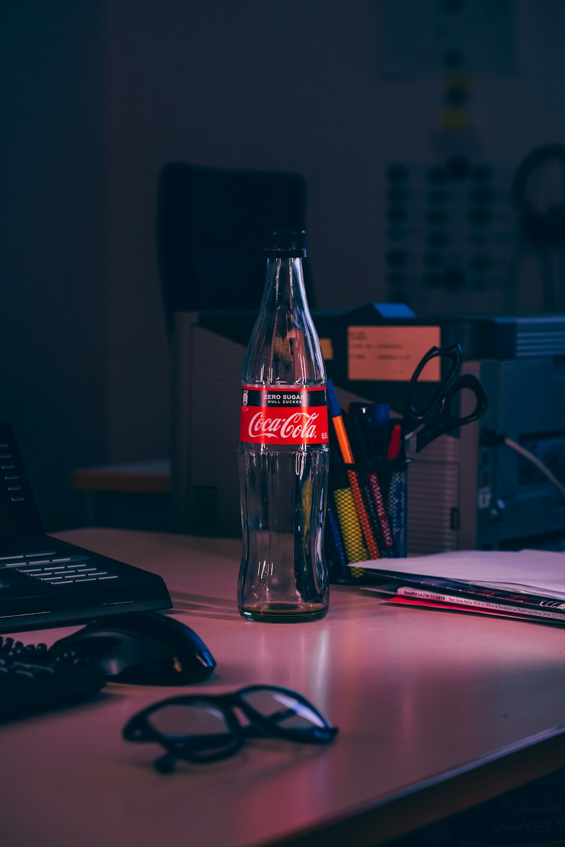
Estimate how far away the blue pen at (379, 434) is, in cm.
150.5
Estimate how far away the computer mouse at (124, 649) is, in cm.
121.2
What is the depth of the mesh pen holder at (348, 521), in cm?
148.1
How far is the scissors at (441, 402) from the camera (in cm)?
153.3
